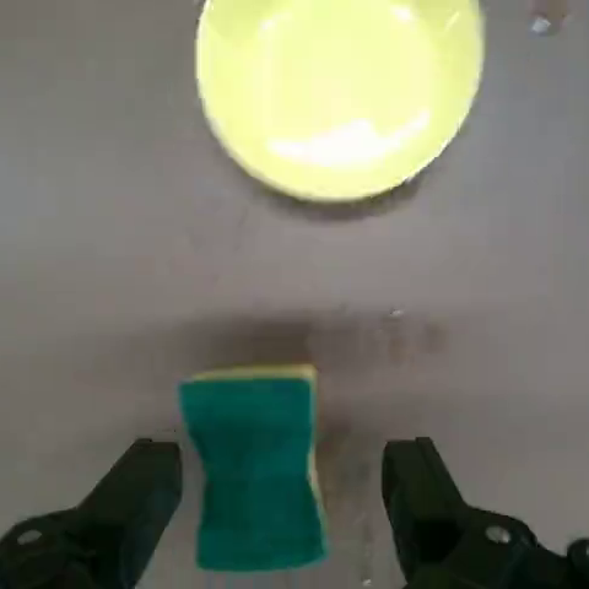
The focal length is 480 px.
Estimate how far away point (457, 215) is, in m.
0.246
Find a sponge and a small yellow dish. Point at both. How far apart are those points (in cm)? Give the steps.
Sponge: at (255, 473), depth: about 23.7 cm
Small yellow dish: at (341, 91), depth: about 23.3 cm
Offset in the image plane: about 19.4 cm
Depth offset = 23.7 - 23.3 = 0.4 cm
Total distance = sqrt(offset in the image plane^2 + depth offset^2) = sqrt(19.4^2 + 0.4^2) = 19.4 cm
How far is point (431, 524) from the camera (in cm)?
9.8
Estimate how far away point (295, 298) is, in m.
0.255
